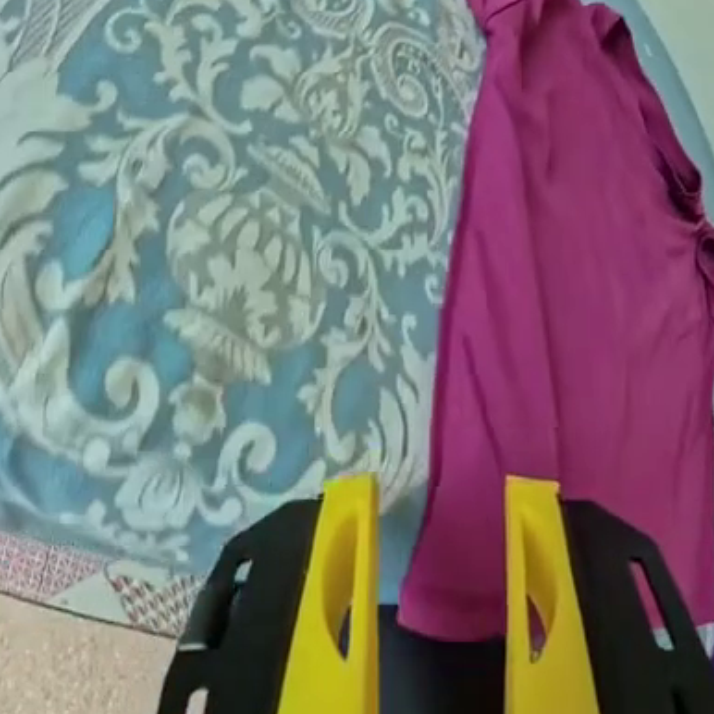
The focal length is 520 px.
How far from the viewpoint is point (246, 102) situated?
265 mm

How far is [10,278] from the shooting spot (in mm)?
174

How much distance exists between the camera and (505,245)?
353 mm

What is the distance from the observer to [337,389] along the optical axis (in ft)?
0.847

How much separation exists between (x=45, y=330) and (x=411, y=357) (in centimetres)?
18.9

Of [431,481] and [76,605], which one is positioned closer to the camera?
[431,481]

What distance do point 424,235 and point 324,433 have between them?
156 mm

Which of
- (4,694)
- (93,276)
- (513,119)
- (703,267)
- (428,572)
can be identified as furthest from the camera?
(703,267)

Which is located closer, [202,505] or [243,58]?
[202,505]

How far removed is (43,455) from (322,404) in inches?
4.94

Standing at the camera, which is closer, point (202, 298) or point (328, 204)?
point (202, 298)

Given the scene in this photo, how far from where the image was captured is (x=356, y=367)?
0.270 m

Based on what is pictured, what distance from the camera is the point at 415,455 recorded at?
278mm

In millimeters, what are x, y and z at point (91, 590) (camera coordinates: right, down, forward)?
(-428, 333, 706)

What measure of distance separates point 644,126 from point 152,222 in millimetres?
740

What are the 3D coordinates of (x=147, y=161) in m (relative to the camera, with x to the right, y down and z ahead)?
(-0.093, -0.090, 0.222)

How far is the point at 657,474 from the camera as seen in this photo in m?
0.534

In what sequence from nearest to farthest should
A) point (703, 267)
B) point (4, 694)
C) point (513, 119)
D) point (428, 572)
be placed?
1. point (428, 572)
2. point (513, 119)
3. point (4, 694)
4. point (703, 267)

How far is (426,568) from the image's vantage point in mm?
261

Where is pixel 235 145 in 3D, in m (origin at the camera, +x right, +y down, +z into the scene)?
(-0.061, -0.107, 0.255)

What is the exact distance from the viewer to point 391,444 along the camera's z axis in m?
0.269

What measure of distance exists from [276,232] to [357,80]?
13.9 cm

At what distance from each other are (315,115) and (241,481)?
207mm
